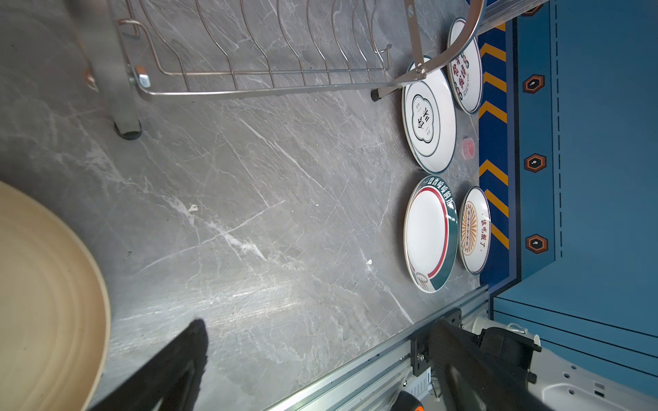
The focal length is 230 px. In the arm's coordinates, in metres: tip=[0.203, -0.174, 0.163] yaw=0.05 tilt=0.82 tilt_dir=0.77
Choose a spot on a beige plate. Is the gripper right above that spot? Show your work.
Beige plate: pixel (53, 293)
Going straight down, the gripper lands at: (214, 266)
Gap right in the image: about -0.098 m
Gap up in the image: about -0.003 m
Image right, in the arm's axes = (cos(yaw), sin(yaw)) = (cos(0.05), sin(0.05)) = (0.999, 0.050)
Image up, in the arm's axes = (-sin(yaw), cos(yaw)) = (-0.050, 0.999)
Move = gap right * image right + gap up * image up = -0.098 * (0.999, 0.050) + (-0.003) * (-0.050, 0.999) = (-0.098, -0.008) m
Goal = tip + move = (0.203, -0.174) + (-0.098, -0.008) = (0.105, -0.182) m
Distance to move = sqrt((-0.098)^2 + (-0.008)^2) = 0.098 m
Lined up (within 0.02 m)? 0.098 >= 0.02, so no
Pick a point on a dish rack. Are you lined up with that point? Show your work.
Dish rack: pixel (307, 59)
Going straight down, the gripper lands at: (214, 266)
Gap right in the image: about 0.101 m
Gap up in the image: about 0.220 m
Image right, in the arm's axes = (cos(yaw), sin(yaw)) = (cos(0.05), sin(0.05)) = (0.999, 0.050)
Image up, in the arm's axes = (-sin(yaw), cos(yaw)) = (-0.050, 0.999)
Move = gap right * image right + gap up * image up = 0.101 * (0.999, 0.050) + 0.220 * (-0.050, 0.999) = (0.090, 0.225) m
Goal = tip + move = (0.203, -0.174) + (0.090, 0.225) = (0.293, 0.051) m
Distance to move = sqrt(0.090^2 + 0.225^2) = 0.242 m
Lined up (within 0.02 m)? 0.242 >= 0.02, so no
